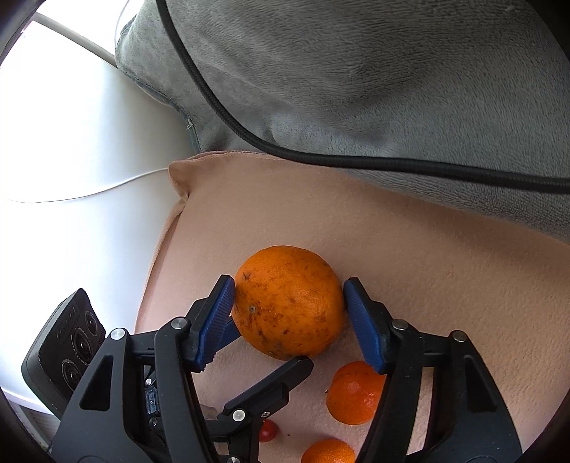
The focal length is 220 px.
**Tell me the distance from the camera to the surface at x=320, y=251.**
159 millimeters.

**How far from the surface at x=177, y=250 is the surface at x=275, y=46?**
265 millimeters.

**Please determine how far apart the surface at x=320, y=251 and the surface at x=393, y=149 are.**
90 millimeters.

